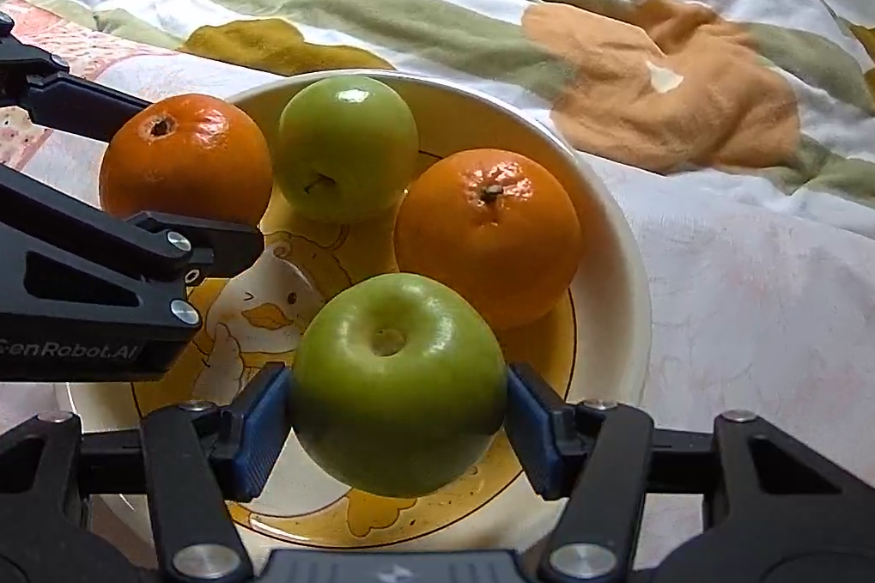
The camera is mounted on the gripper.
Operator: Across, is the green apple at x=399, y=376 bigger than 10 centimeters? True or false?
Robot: False
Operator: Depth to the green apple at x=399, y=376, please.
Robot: About 11.7 centimeters from the camera.
